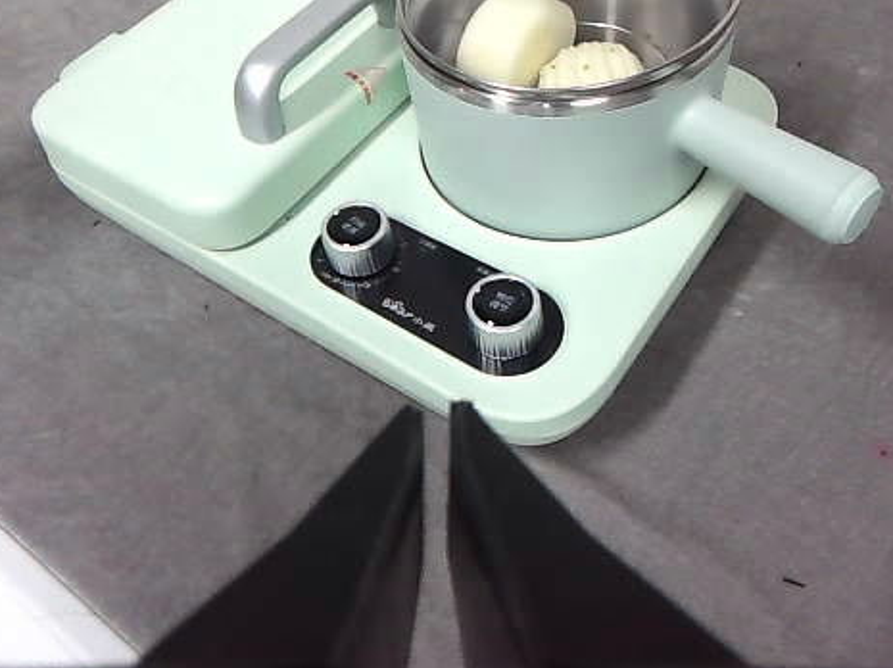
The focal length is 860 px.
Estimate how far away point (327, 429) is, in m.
0.425
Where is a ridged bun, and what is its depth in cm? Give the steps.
Location: (594, 64)
Edge pixels: (540, 72), (637, 56)
Apparent span = sqrt((637 - 540)^2 + (72 - 56)^2) = 98 px
Real span ≈ 4.5 cm
Distance from the camera = focal length * real span / apparent span = 860 * 4.5 / 98 = 39.5 cm
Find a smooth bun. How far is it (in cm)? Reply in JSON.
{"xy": [513, 33], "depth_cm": 41.4}
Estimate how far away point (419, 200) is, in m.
0.445
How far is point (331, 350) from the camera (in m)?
0.417
